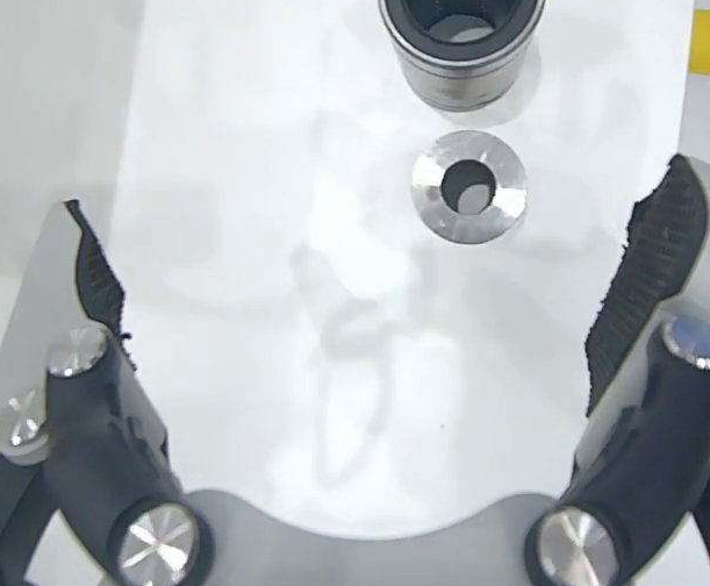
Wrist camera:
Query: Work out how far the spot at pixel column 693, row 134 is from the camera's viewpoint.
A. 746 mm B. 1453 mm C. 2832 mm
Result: A.
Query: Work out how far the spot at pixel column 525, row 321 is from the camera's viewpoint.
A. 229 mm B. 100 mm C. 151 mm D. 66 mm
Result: A.
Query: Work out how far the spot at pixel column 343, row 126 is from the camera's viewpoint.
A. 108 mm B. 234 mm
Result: B.
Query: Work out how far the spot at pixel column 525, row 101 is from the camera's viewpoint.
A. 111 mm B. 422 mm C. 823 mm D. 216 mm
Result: D.
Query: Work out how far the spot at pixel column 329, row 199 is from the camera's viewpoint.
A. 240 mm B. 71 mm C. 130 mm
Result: A.
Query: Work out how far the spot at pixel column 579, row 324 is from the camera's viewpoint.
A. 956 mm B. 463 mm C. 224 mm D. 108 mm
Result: C.
